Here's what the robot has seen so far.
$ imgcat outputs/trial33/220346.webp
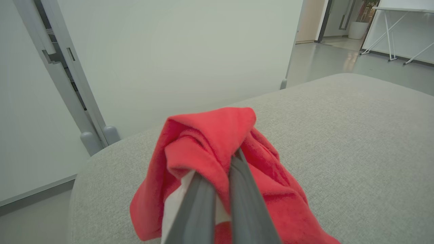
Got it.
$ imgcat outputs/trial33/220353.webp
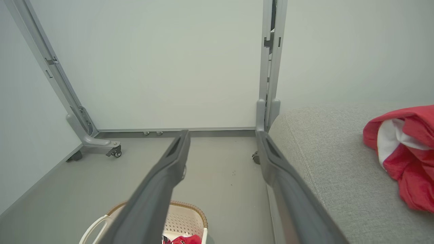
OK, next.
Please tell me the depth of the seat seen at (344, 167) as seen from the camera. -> 284 millimetres.
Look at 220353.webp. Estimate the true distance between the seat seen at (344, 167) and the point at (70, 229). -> 868 millimetres.
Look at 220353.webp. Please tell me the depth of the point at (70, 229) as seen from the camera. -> 579 millimetres.
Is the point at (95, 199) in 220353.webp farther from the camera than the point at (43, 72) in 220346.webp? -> Yes.
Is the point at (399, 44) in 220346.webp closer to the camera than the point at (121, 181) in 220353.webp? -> No.
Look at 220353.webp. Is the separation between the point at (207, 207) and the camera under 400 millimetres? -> No.
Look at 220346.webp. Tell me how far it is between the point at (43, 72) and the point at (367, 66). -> 3110 millimetres.
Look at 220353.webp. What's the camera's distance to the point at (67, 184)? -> 757 millimetres.
